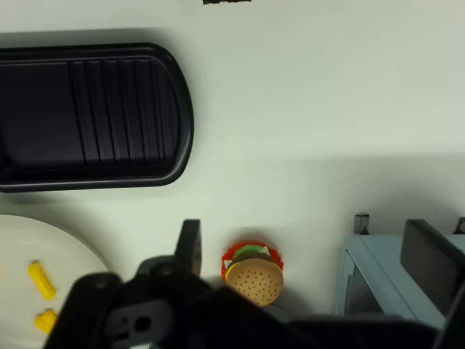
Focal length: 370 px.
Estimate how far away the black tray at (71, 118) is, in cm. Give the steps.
Actual size ≈ 15.2 cm
Opposite edges: (67, 47), (72, 188)
Apparent size = √((72 − 67)² + (188 − 47)²) = 141 px
Depth = focal length × actual size / apparent size = 370 × 15.2 / 141 = 39.9 cm
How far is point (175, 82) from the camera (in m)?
0.389
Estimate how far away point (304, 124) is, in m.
0.427
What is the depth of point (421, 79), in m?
0.410
